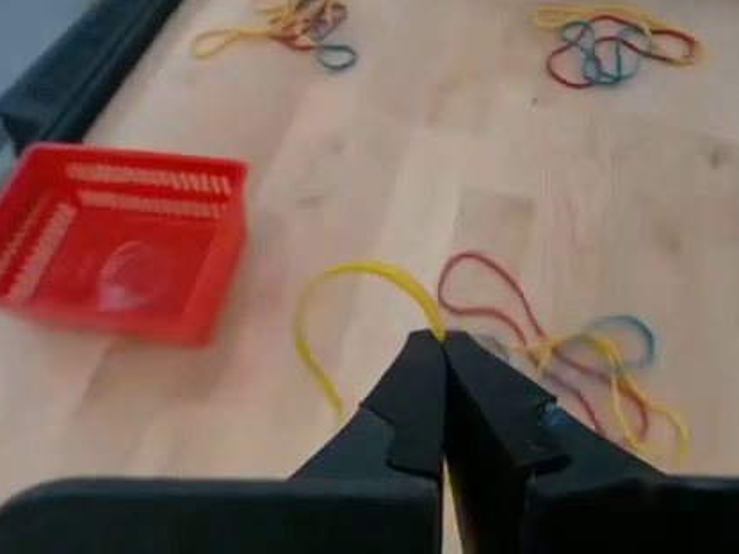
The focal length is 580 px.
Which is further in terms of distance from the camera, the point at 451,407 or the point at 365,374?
the point at 365,374

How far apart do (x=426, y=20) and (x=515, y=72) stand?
0.319ft

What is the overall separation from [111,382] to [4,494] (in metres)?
0.08

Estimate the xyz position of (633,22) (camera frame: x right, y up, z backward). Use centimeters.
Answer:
(21.7, 20.9, -46.1)

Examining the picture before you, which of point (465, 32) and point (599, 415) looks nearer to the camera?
point (599, 415)

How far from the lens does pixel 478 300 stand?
0.35 m

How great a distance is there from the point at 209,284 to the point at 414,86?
233 millimetres

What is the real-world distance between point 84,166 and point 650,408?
1.220ft

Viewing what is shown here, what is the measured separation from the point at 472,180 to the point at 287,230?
13.1cm

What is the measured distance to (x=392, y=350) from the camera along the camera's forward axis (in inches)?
13.39

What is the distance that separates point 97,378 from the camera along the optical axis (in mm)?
350

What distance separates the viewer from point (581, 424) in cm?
6.9

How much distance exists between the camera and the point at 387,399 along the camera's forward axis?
3.01 inches

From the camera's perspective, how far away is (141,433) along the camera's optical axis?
330 millimetres

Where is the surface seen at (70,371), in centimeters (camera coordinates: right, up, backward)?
(-18.1, -5.7, -35.4)

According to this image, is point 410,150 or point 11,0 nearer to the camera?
point 410,150

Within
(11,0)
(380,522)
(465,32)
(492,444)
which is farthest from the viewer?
(11,0)

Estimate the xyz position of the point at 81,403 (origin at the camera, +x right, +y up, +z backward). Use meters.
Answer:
(-0.169, -0.074, -0.343)

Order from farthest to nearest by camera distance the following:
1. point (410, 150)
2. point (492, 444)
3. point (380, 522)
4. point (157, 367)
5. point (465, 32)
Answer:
1. point (465, 32)
2. point (410, 150)
3. point (157, 367)
4. point (492, 444)
5. point (380, 522)

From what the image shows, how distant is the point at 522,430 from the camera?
6.8cm

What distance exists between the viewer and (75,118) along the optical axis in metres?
0.45

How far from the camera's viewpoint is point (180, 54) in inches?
19.48

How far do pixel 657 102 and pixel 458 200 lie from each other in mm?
173
